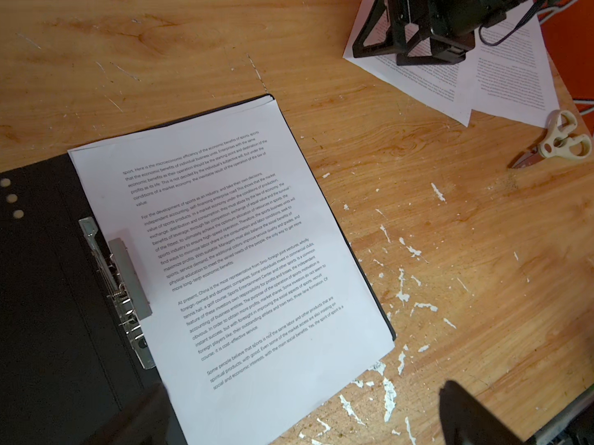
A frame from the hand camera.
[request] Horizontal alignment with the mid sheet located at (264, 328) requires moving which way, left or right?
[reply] left
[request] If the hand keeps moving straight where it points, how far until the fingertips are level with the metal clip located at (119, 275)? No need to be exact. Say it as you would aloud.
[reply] one hundred forty-six millimetres
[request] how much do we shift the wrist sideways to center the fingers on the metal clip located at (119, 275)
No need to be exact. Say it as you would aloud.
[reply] one hundred fifty-nine millimetres left
